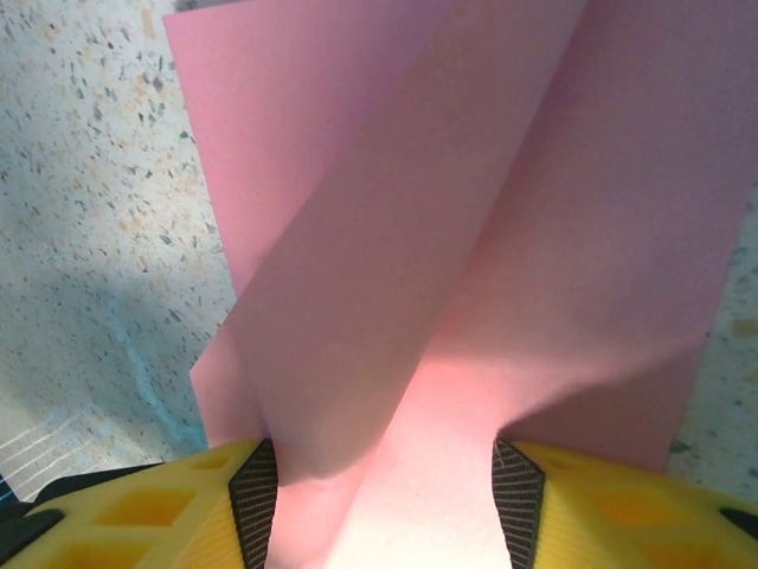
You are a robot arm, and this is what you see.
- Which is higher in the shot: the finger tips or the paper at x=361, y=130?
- the paper at x=361, y=130
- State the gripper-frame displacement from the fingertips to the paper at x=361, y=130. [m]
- 0.005 metres left, 0.062 metres up and 0.012 metres forward
